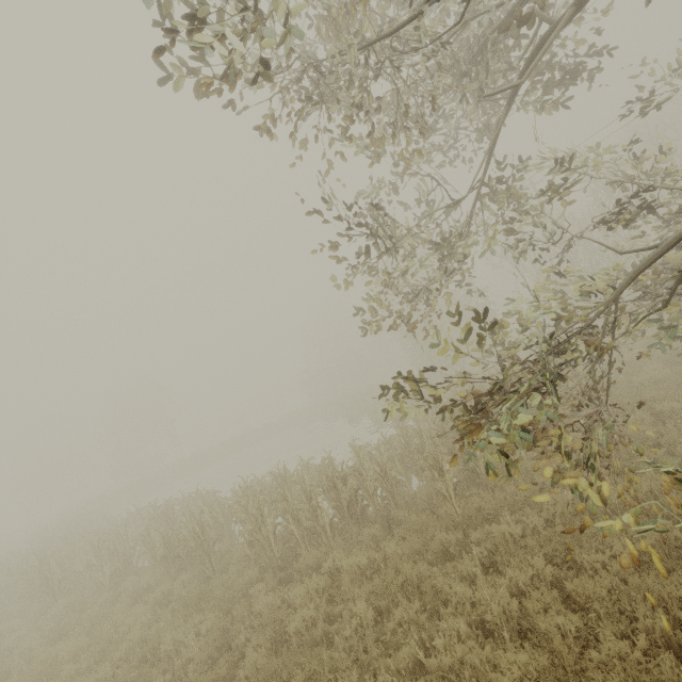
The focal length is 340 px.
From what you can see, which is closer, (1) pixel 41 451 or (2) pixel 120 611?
(2) pixel 120 611

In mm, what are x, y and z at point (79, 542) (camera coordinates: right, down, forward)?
(-12053, 9304, 15711)

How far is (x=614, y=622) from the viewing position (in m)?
3.94

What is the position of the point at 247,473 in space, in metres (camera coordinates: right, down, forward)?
(-7.14, 10.16, 26.12)

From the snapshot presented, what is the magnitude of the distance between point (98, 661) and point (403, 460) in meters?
8.70

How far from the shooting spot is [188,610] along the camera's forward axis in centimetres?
790

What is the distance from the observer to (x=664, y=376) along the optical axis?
10195 mm

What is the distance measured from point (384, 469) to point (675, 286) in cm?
665

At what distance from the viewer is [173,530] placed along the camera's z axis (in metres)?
13.1

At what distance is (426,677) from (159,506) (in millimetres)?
15434

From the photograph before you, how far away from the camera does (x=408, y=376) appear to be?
5.11m

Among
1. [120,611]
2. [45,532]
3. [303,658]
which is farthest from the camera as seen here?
[45,532]

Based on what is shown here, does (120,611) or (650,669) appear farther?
(120,611)

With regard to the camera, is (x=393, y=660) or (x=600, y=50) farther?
(x=600, y=50)

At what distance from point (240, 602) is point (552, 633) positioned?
6.30 meters

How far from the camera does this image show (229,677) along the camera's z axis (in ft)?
18.6

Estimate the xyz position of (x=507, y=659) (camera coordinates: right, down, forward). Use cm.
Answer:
(183, 350, 375)

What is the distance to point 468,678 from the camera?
3791 mm

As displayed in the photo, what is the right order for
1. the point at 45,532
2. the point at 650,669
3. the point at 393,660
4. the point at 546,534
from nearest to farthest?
the point at 650,669
the point at 393,660
the point at 546,534
the point at 45,532

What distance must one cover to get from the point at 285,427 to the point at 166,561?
31.7 meters

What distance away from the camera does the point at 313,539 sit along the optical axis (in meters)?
8.44

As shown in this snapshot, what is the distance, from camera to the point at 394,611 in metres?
5.10
